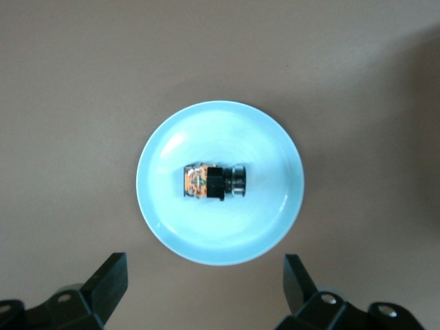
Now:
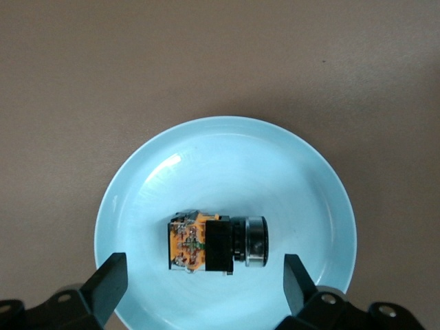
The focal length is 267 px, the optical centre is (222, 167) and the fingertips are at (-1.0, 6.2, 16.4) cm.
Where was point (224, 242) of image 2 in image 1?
[218, 180]
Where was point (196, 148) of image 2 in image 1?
[202, 122]
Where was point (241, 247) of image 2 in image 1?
[229, 184]
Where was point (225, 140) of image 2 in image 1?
[221, 117]
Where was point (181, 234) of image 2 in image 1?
[191, 174]
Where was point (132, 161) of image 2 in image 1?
[161, 129]
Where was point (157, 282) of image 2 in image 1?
[176, 204]
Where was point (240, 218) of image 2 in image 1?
[229, 167]
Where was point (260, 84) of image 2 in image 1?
[245, 80]
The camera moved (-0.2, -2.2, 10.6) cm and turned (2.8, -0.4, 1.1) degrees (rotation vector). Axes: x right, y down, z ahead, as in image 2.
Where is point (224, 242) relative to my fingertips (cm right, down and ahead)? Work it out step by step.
Same point in image 1: (218, 180)
Lens distortion: small
With the camera's turn undone = (218, 180) rotated by (-2.8, 0.4, -1.1) degrees = (220, 193)
Parallax in y = 193 - 242 = -49 px
Pixels from centre = 193 - 167 = 26 px
Depth = (focal length * move down - pixels from centre * move ahead) / parallax = (267 * (-2.2) - 26 * 10.6) / (-49) = (-587.4 - 275.6) / (-49) = -863 / (-49) = 17.6 cm
Right of the camera = (x - centre x) * depth / focal length = (224 - 222) * 17.6 / 267 = 0.1 cm
Down from the camera = (y - centre y) * depth / focal length = (242 - 167) * 17.6 / 267 = 4.9 cm
From the fingertips = (right, down, depth) - fingertips = (0.1, 4.9, 17.6) - (-1.0, 6.2, 16.4) = (1.1, -1.3, 1.2) cm
If I closed now, would that point be between the fingertips? maybe
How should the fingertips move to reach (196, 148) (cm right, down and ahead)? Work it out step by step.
Same point in image 1: (202, 122)
Lens distortion: small, but the shift is too small to rely on once the turn is undone
Depth ≈ 19.1 cm
Right of the camera = (x - centre x) * depth / focal length = (196 - 222) * 19.1 / 267 = -1.9 cm
Down from the camera = (y - centre y) * depth / focal length = (148 - 167) * 19.1 / 267 = -1.4 cm
From the fingertips = (right, down, depth) - fingertips = (-1.9, -1.4, 19.1) - (-1.0, 6.2, 16.4) = (-0.9, -7.6, 2.7) cm
If I closed now, would that point be between the fingertips? no
